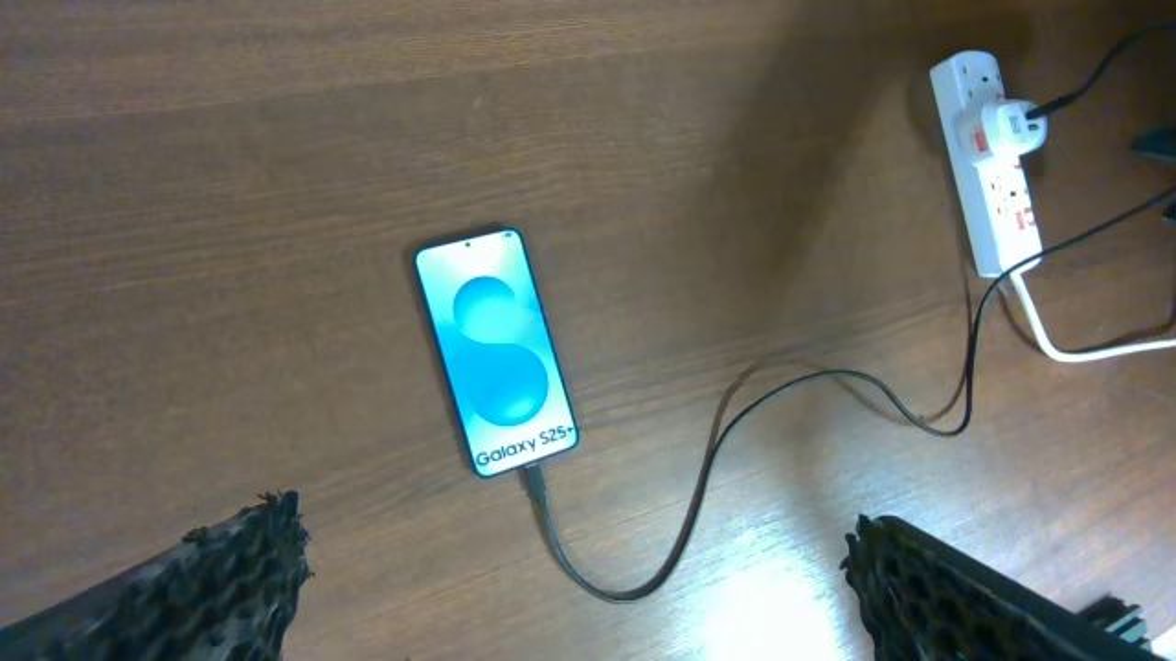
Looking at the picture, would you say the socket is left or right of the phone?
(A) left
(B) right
B
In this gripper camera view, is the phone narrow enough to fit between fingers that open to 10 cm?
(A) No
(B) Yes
B
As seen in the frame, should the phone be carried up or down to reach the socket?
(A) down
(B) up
B
